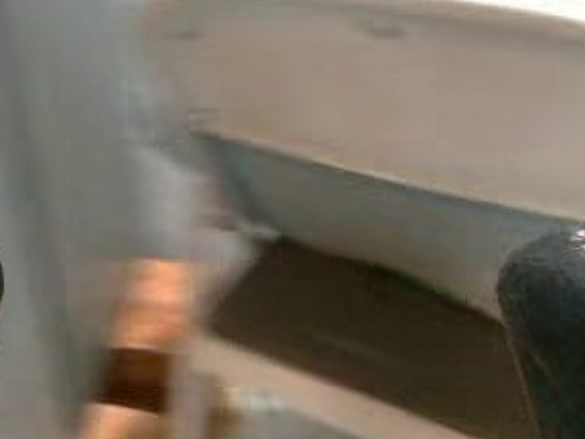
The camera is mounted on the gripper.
Query: What's the 3D distance point (197,147) to point (547,211) in centimetres? Use a full sentence.
Result: In the real scene, point (197,147) and point (547,211) are separated by 27.5 cm, point to point.
Query: How long would a straight line from point (514,209) to point (269,231) be in centimetres? Use a full sentence.
Result: Point (269,231) lies at a distance from point (514,209) of about 31.3 cm.
Query: Check if point (112,412) is closer to camera than point (514,209).
Result: no
Query: depth of point (197,147)
Use centimetres. Use a full sentence.
Result: Point (197,147) sits 63.9 cm from the camera.
Query: How far back from the lens is point (572,246) in centimetres? Use a full sentence.
Result: Point (572,246) appears at a camera distance of 9.4 cm.
Query: What's the spatial distance between point (112,412) and point (153,6) in centimetres? Use a full sentence.
Result: The 3D distance between point (112,412) and point (153,6) comes to 53.1 cm.
Query: Check which of point (153,6) and point (269,231) is farther from the camera. Use a full sentence.
Result: Given point (153,6) and point (269,231), the farther one from the lens is point (269,231).
